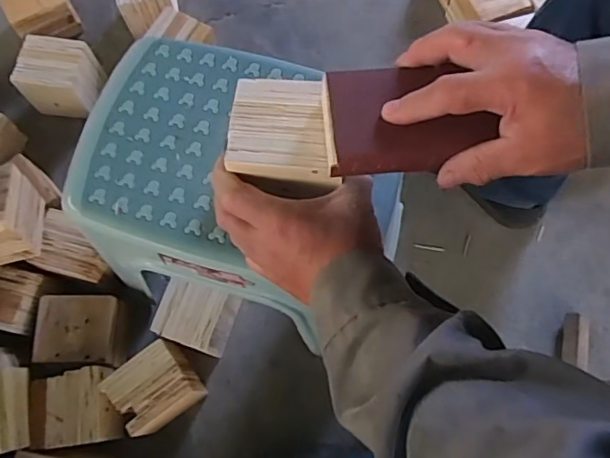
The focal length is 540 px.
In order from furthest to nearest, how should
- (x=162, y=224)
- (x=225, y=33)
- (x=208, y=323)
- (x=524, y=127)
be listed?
(x=225, y=33), (x=208, y=323), (x=162, y=224), (x=524, y=127)

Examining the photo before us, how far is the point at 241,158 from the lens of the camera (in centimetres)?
40.8

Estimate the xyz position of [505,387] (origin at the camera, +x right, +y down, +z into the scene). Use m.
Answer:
(0.112, 0.088, 0.296)

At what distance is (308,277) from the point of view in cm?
40.8

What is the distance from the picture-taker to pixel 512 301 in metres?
0.770

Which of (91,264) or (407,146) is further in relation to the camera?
(91,264)

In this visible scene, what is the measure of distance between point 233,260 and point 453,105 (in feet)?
0.780

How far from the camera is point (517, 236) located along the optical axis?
2.614 feet

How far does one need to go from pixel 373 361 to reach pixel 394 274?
70 mm

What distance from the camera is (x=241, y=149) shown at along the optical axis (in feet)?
1.348

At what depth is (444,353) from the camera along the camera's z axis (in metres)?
0.301

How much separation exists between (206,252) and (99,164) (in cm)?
13.9

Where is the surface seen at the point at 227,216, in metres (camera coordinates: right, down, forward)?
(-0.061, -0.010, 0.424)

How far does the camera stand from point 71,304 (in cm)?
70.9

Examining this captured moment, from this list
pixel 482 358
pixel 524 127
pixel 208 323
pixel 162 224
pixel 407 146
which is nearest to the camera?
pixel 482 358

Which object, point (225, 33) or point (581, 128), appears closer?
point (581, 128)

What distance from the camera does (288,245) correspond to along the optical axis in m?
0.405

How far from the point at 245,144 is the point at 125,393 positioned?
1.314ft

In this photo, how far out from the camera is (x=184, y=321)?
67.3 cm

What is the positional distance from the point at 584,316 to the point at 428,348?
0.570 metres

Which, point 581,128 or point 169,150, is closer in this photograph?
point 581,128

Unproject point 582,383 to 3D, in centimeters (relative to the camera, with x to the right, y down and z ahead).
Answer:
(15.3, 8.5, 29.2)

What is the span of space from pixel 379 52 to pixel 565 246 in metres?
0.431
